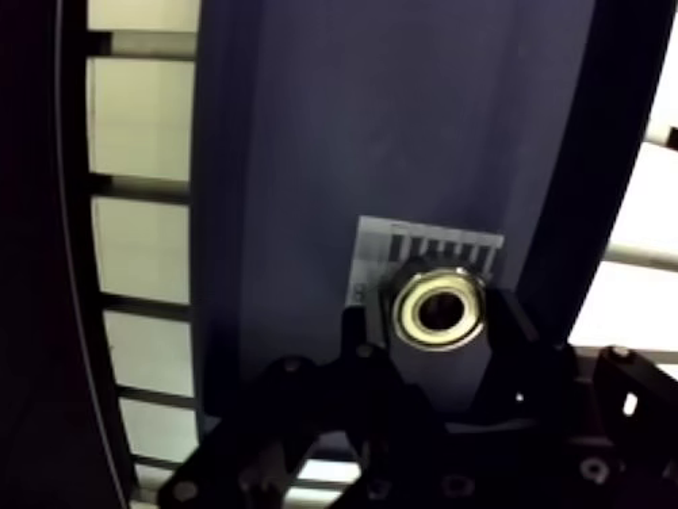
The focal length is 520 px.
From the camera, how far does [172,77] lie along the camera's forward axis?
0.499ft

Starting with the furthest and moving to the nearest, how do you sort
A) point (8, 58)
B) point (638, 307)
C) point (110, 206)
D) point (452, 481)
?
point (638, 307), point (110, 206), point (8, 58), point (452, 481)

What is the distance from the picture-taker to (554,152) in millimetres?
157

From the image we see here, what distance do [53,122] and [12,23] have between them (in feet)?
0.125

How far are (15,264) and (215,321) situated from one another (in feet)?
0.287

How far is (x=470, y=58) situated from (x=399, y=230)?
6.0 cm

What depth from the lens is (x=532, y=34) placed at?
14.0cm

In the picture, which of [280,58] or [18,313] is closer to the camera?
[280,58]

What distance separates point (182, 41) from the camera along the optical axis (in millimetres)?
151

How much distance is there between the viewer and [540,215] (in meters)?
0.168

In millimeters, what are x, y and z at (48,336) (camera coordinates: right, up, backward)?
(-123, -34, -192)

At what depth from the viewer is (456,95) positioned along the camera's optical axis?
14.9 centimetres

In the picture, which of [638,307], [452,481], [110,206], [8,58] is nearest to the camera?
[452,481]

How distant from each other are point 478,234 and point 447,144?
0.034 meters

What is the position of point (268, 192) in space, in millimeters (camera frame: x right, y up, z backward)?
(-22, 20, -164)

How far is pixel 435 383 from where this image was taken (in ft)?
0.664

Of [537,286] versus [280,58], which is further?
[537,286]

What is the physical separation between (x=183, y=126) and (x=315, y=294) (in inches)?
2.88

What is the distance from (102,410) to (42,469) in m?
0.072

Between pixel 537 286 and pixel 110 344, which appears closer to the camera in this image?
pixel 537 286

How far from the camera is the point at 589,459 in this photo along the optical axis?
0.081 meters

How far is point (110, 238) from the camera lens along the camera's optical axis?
179mm

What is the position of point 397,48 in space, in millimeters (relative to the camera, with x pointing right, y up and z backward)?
(17, 60, -143)
